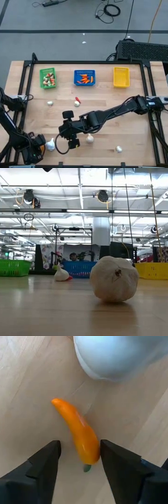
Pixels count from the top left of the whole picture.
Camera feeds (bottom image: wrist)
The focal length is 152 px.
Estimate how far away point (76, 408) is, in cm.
10.0
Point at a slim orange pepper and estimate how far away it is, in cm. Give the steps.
Pixel: (76, 431)
Edge pixels: (65, 400), (94, 463)
Size in the image = √((94 - 65)² + (463 - 400)²) = 69 px
True size ≈ 4.8 cm
Distance = focal length × true size / size in the image = 152 × 4.8 / 69 = 10.6 cm
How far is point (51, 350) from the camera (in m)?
0.086
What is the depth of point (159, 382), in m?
0.106
